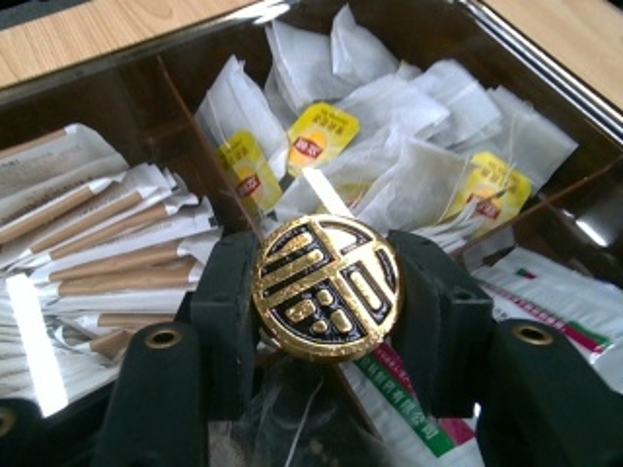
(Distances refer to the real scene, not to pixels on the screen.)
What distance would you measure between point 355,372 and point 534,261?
0.091m

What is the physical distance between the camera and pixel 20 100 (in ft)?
0.479

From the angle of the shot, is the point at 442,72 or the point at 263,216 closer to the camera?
the point at 263,216

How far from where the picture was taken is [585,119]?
158mm

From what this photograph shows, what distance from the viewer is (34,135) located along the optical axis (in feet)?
0.505

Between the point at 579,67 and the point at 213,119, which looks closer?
the point at 213,119

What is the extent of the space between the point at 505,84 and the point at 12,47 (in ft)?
0.887

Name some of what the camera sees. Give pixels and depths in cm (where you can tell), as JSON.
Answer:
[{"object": "tea bags", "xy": [378, 146], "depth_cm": 14.8}, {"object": "sugar sticks", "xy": [88, 242], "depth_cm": 14.5}, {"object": "round disc", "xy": [326, 287]}, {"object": "tray", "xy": [546, 74], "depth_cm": 16.4}]

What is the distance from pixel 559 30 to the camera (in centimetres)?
26.9

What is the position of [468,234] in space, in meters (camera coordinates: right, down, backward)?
(0.050, 0.000, -0.138)

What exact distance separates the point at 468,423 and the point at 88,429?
0.098 m

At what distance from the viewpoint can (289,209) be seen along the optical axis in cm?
14.6

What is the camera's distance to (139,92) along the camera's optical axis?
16.8cm

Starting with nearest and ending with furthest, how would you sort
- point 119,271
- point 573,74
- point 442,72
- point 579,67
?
point 119,271, point 573,74, point 442,72, point 579,67

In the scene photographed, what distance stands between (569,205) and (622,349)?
2.60 inches

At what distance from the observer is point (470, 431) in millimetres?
117

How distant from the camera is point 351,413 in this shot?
4.41 inches

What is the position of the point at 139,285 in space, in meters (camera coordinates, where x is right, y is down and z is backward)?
(-0.055, 0.016, -0.131)
